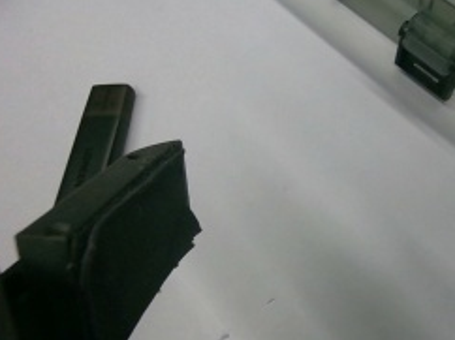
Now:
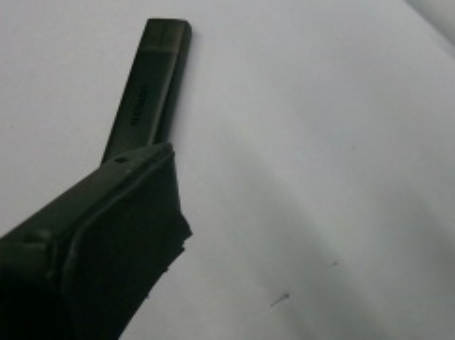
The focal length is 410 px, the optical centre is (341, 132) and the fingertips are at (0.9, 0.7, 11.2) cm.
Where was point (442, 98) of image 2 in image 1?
[368, 133]
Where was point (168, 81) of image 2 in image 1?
[110, 144]
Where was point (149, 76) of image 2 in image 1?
[93, 139]
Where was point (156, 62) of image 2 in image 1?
[100, 126]
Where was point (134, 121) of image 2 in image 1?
[78, 182]
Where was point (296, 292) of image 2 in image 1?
[235, 331]
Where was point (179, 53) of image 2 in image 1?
[121, 115]
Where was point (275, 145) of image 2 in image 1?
[214, 192]
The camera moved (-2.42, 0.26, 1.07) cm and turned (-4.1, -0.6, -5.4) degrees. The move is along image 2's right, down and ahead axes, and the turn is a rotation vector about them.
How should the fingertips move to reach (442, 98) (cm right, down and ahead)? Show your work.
Same point in image 1: (368, 133)
Lens distortion: small
With the camera's turn undone = (368, 133) rotated by (4.1, 0.6, 5.4) degrees = (374, 106)
Disparity in x = 374 - 442 = -68 px
Pixels from centre = 374 - 341 = 33 px
Depth = (focal length * move right - pixels from centre * move ahead) / disparity = (410 * (-2.42) - 33 * 1.07) / (-68) = (-992.2 - 35.31) / (-68) = -1027.51 / (-68) = 15.1 cm
Right of the camera = (x - centre x) * depth / focal length = (442 - 341) * 15.1 / 410 = 3.7 cm
Down from the camera = (y - centre y) * depth / focal length = (98 - 132) * 15.1 / 410 = -1.3 cm
Offset = (right, down, depth) - fingertips = (3.7, -1.3, 15.1) - (0.9, 0.7, 11.2) = (2.8, -2.0, 3.9) cm
Would closing now pinch that exact spot? no
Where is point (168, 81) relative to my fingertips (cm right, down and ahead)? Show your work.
Same point in image 1: (110, 144)
Lens distortion: small
With the camera's turn undone = (110, 144) rotated by (4.1, 0.6, 5.4) degrees = (116, 93)
Disparity in x = 116 - 168 = -52 px
Pixels from centre = 116 - 341 = -225 px
Depth = (focal length * move right - pixels from centre * move ahead) / disparity = (410 * (-2.42) - (-225) * 1.07) / (-52) = (-992.2 - (-240.75)) / (-52) = -751.45 / (-52) = 14.5 cm
Right of the camera = (x - centre x) * depth / focal length = (168 - 341) * 14.5 / 410 = -6.1 cm
Down from the camera = (y - centre y) * depth / focal length = (81 - 132) * 14.5 / 410 = -1.8 cm
Offset = (right, down, depth) - fingertips = (-6.1, -1.8, 14.5) - (0.9, 0.7, 11.2) = (-7.0, -2.5, 3.3) cm
Would closing now pinch that exact spot? no
